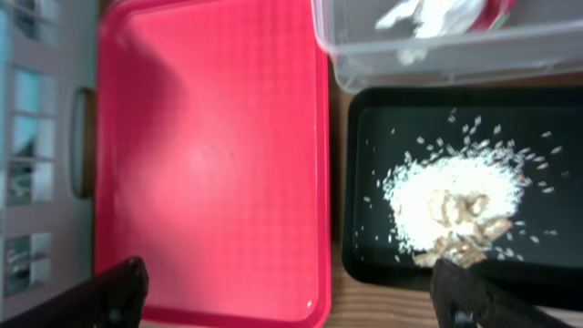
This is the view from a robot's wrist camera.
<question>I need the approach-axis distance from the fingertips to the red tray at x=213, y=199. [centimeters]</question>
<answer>23.3 cm ahead.</answer>
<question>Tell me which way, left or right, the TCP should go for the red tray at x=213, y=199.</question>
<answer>Going by the photo, left.</answer>
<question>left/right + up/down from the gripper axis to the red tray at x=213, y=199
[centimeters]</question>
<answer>You'd move 9.2 cm to the left and 11.7 cm down.</answer>
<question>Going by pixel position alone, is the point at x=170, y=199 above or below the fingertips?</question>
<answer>The point at x=170, y=199 appears above the fingertips in the image.</answer>
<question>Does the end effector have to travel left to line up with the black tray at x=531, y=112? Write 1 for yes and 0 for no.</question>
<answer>0</answer>
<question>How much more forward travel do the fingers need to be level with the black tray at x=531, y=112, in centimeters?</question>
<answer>20.7 cm in the pointing direction.</answer>
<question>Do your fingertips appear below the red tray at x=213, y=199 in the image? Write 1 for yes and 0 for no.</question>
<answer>1.</answer>
